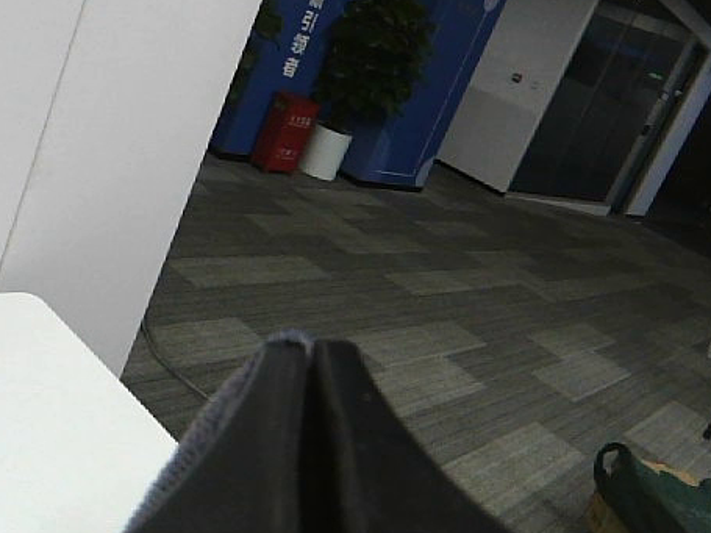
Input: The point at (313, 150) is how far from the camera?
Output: That's 227.4 inches.
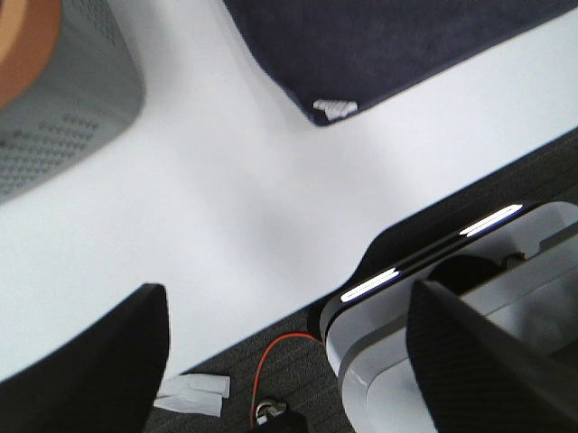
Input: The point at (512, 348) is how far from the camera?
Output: That's 3.3 inches.
